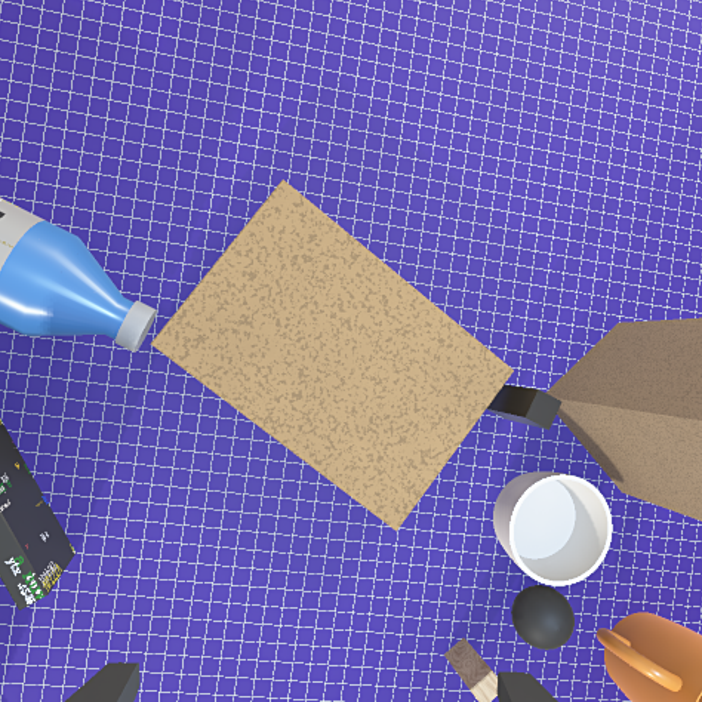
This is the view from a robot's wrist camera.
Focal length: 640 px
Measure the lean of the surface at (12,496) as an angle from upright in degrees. ~0 degrees
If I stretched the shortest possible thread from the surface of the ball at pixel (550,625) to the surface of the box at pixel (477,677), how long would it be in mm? ~31 mm
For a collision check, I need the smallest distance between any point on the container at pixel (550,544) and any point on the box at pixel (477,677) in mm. ~65 mm
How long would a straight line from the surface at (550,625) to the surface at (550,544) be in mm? ~62 mm
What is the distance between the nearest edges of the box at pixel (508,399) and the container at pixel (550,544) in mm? ~39 mm
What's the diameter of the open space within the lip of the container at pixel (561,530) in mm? ~71 mm
